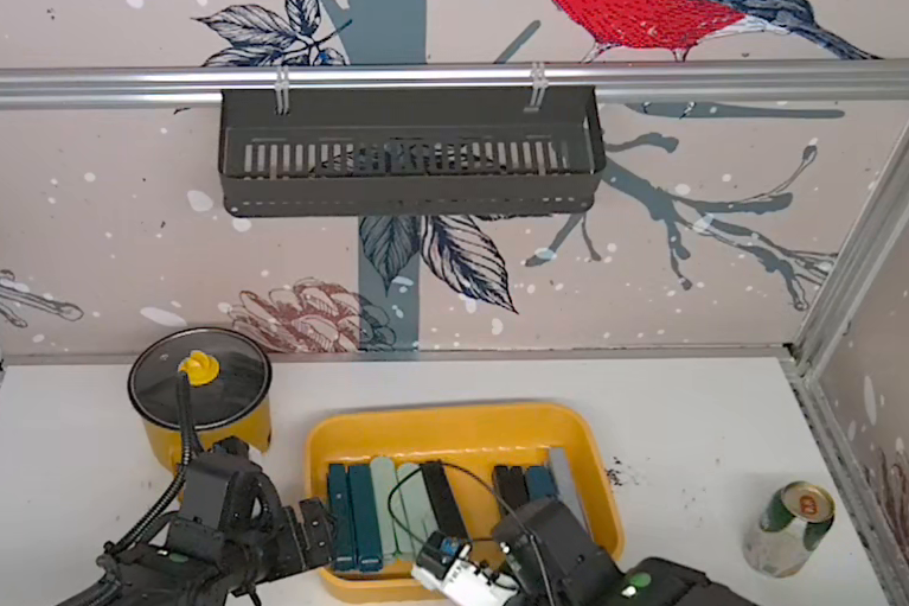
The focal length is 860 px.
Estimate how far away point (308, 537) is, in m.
0.842
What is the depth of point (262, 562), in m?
0.804
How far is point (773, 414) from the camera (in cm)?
118.0
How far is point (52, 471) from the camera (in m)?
1.114
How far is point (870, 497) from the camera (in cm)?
113.6
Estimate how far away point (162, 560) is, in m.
0.685
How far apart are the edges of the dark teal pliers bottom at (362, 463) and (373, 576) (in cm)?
14.9
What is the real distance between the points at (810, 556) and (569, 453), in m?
0.291
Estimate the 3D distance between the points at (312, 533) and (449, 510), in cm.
24.4
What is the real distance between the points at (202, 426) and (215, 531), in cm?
29.4
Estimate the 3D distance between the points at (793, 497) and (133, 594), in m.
0.719
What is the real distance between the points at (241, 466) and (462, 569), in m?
0.214
